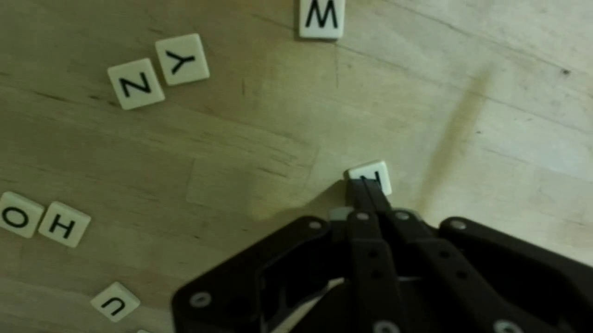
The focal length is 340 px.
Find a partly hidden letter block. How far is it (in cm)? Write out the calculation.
Pixel: (116, 302)
Opposite edges: (102, 313), (129, 291)
Size in the image = sqrt((129 - 102)^2 + (313 - 291)^2) = 35 px
Actual size ≈ 2.0 cm
Depth = focal length * actual size / size in the image = 340 * 2.0 / 35 = 19.4 cm
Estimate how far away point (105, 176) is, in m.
0.165
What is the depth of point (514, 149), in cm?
17.4
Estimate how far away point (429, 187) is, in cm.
17.8
